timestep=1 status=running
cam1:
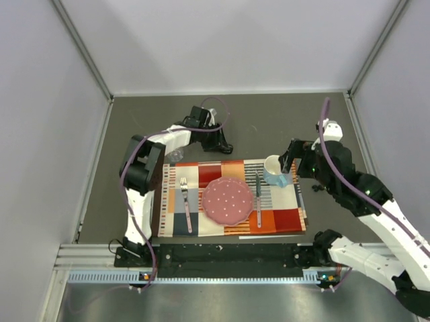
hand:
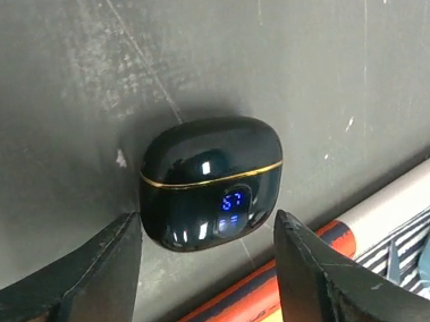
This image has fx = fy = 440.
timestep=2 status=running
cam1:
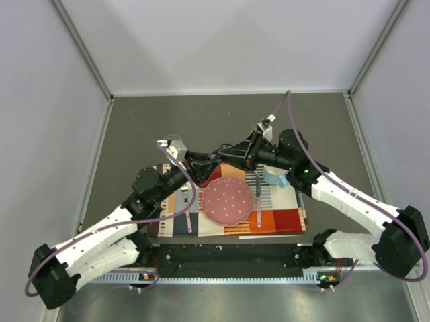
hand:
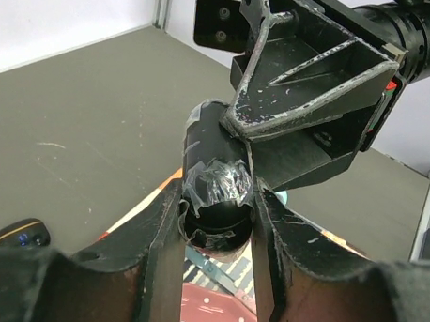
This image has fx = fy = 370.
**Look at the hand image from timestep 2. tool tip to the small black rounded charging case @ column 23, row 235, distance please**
33.3 centimeters.

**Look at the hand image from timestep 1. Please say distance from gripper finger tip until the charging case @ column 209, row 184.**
1.8 centimeters.

